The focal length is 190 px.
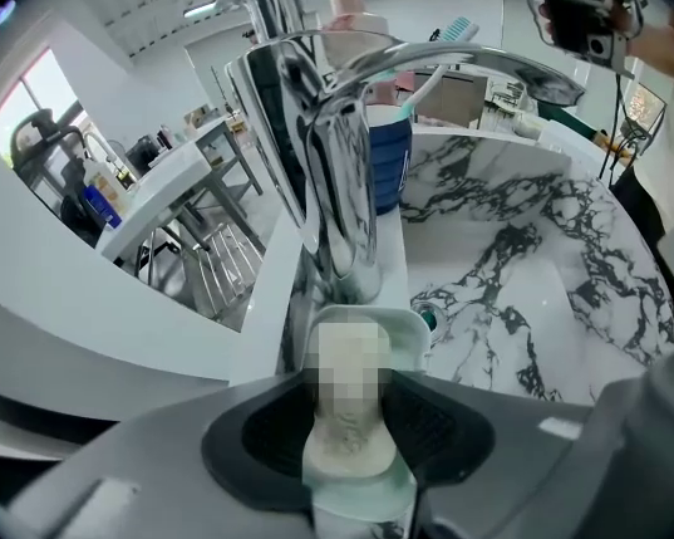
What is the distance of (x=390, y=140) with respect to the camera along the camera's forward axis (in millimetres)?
121

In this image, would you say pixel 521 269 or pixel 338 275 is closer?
pixel 338 275

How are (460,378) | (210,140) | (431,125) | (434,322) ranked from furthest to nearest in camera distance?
1. (431,125)
2. (210,140)
3. (434,322)
4. (460,378)

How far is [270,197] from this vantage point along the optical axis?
61.19 inches

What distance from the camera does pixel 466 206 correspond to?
0.949 feet

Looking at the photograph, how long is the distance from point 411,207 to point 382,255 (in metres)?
0.203

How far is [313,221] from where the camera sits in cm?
8.8

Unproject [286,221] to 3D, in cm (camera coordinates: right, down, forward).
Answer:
(-4.1, -3.9, 15.1)

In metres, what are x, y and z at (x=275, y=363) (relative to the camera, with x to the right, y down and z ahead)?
(-0.033, 0.050, 0.092)

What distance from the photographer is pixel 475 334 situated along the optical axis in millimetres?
215

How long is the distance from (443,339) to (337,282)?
0.642 feet

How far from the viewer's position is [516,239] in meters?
0.272

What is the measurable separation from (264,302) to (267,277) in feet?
0.060

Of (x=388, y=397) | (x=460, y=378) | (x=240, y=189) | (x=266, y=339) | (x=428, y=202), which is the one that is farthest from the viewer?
(x=240, y=189)

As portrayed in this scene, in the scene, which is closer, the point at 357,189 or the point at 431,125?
the point at 357,189

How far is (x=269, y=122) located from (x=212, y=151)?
3.970 metres

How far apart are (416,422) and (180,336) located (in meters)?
0.461

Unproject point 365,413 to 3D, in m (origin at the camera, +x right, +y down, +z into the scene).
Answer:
(0.014, 0.073, 0.081)

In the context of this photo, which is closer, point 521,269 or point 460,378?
point 460,378

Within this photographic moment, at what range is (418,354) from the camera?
0.335 ft

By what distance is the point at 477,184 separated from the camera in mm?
249

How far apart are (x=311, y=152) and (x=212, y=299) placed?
41.00 inches

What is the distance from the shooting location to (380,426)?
78 mm
